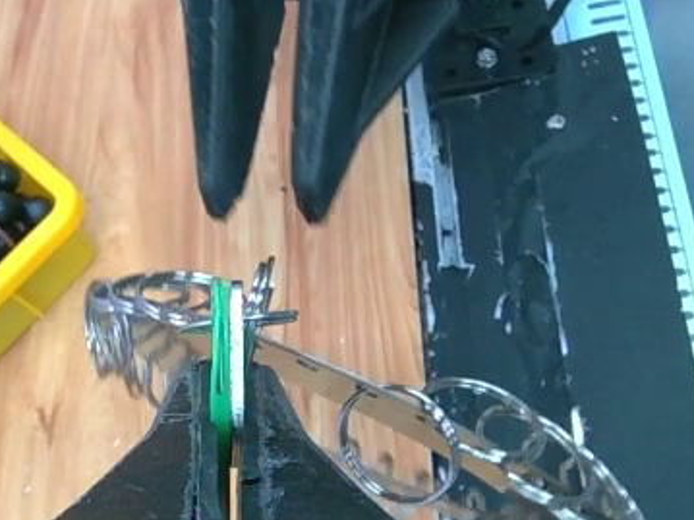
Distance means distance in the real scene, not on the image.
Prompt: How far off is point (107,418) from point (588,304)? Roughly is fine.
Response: 10 inches

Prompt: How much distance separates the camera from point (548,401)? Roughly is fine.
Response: 16 inches

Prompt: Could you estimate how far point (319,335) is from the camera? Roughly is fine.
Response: 17 inches

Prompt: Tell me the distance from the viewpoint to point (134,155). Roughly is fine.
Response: 20 inches

